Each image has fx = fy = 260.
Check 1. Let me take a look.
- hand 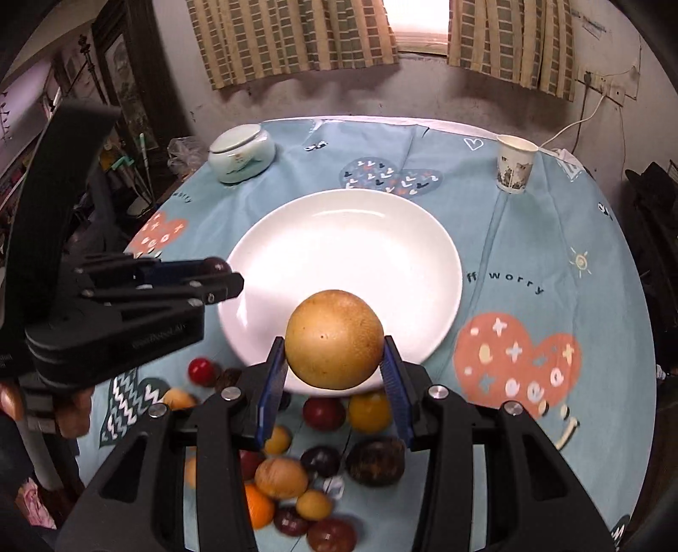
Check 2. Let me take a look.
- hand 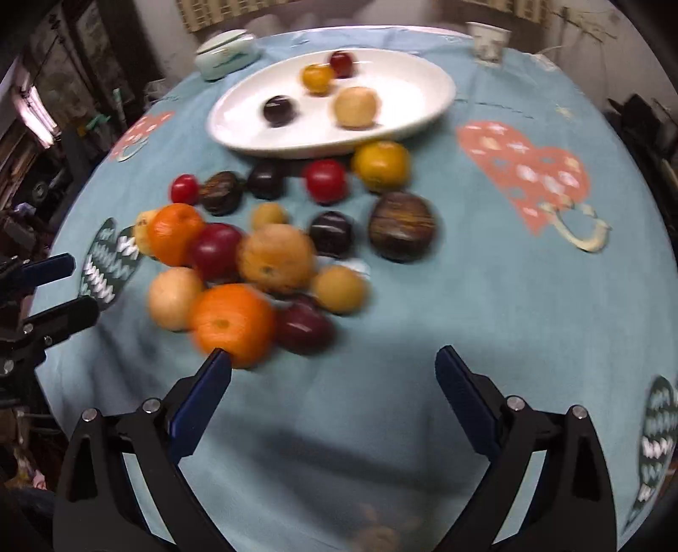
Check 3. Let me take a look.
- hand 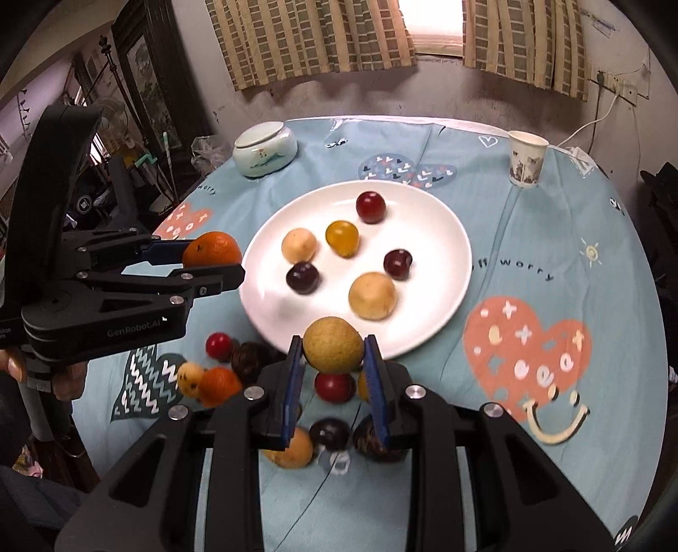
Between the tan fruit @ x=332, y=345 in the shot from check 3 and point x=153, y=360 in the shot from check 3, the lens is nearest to the tan fruit @ x=332, y=345 in the shot from check 3.
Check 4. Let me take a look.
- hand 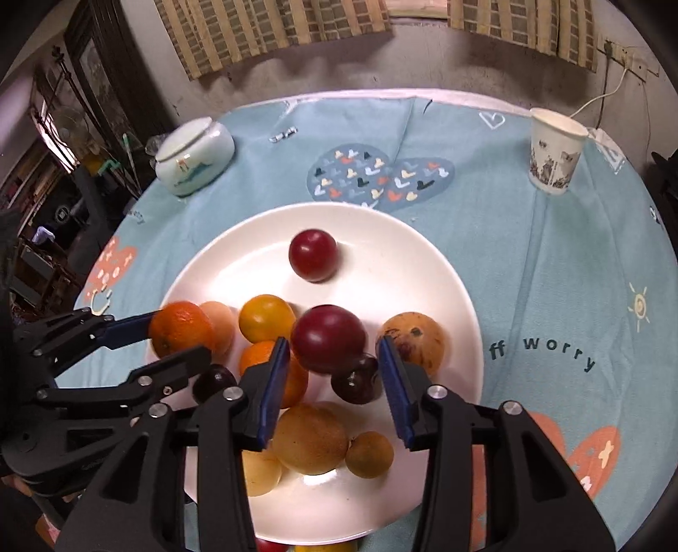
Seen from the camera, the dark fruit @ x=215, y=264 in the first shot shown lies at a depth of 17.2 cm.
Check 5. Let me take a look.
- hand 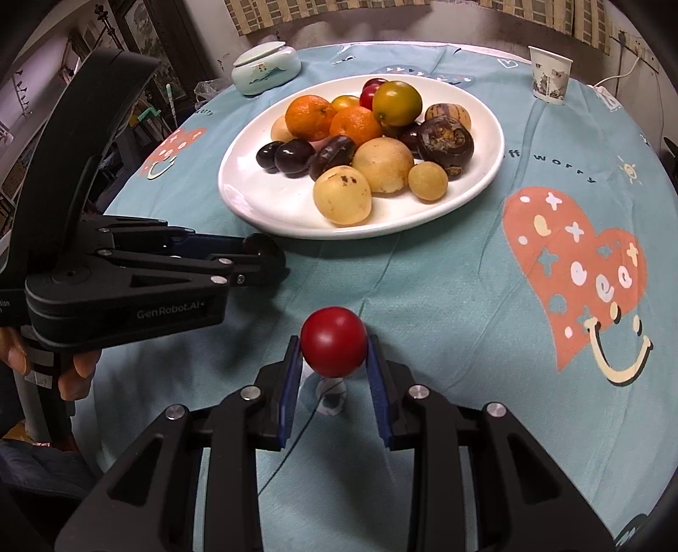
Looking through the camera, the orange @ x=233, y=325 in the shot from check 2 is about 11.7 cm away.
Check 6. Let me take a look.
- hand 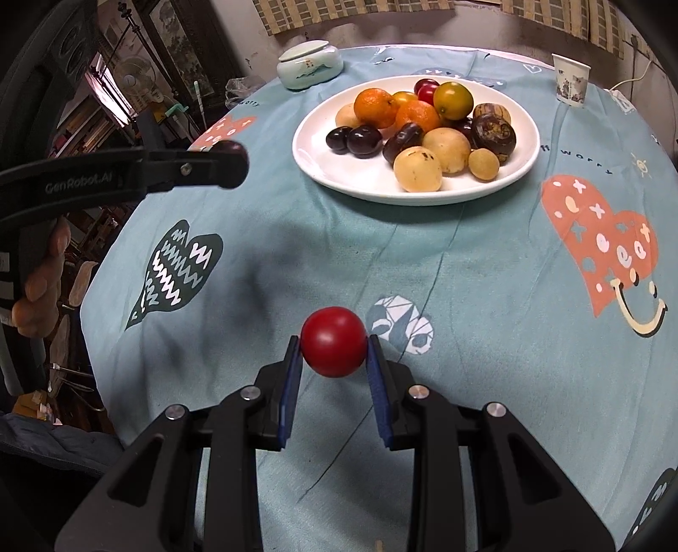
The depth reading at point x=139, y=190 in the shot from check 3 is 218.3 cm.
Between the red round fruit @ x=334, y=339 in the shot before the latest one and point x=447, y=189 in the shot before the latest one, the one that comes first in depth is the red round fruit @ x=334, y=339 in the shot before the latest one.
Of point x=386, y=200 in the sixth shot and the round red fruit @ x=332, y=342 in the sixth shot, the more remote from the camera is point x=386, y=200 in the sixth shot.
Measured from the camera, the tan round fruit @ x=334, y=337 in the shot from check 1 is 9.8 cm away.
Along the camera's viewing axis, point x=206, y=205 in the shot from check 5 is 24.0 cm out.
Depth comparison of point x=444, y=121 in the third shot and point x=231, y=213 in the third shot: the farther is point x=444, y=121 in the third shot.
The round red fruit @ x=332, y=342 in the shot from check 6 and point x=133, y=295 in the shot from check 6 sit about 29.6 cm from each other.
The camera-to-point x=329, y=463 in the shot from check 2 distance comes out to 10.9 cm.
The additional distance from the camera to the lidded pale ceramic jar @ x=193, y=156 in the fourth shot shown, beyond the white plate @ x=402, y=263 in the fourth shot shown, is 11.5 cm.
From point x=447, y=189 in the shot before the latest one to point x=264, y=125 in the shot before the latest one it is 21.1 cm.
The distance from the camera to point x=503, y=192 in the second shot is 16.3 cm.
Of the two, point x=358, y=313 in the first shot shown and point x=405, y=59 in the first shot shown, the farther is point x=405, y=59 in the first shot shown.
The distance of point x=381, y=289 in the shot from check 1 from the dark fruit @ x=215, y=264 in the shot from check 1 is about 16.3 cm.
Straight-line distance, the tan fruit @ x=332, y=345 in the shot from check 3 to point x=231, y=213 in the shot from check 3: 38.4 cm.
